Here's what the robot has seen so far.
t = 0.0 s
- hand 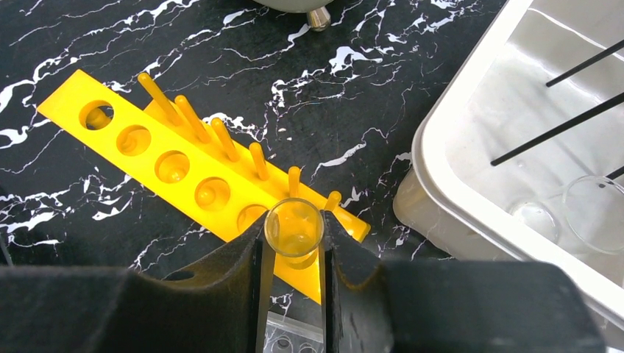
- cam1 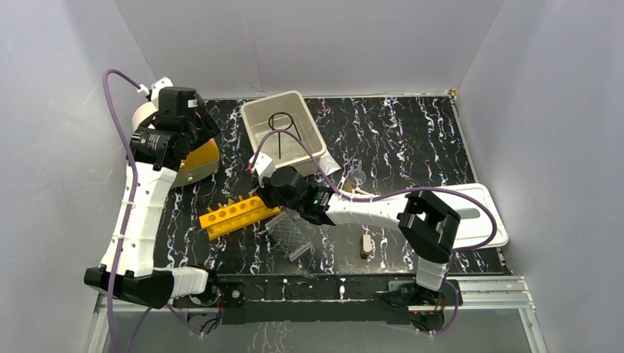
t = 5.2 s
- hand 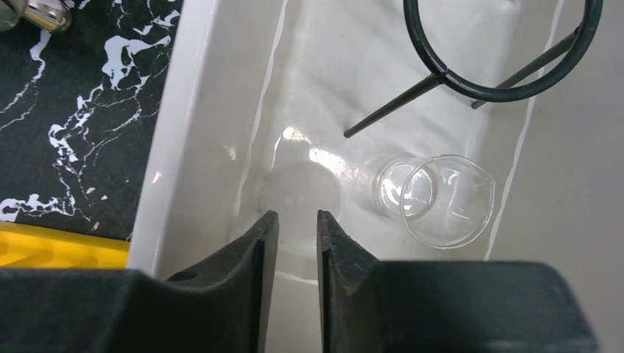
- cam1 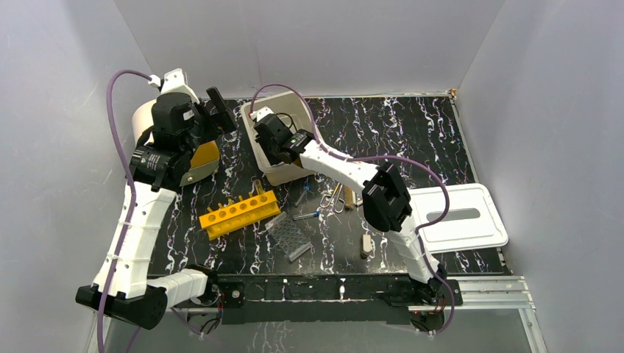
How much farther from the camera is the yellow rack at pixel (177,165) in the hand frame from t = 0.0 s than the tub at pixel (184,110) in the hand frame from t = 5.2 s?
10 centimetres
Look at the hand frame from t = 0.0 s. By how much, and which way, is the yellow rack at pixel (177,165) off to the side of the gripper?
8 centimetres to the left
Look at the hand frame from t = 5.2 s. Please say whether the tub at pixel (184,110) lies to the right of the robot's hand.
no
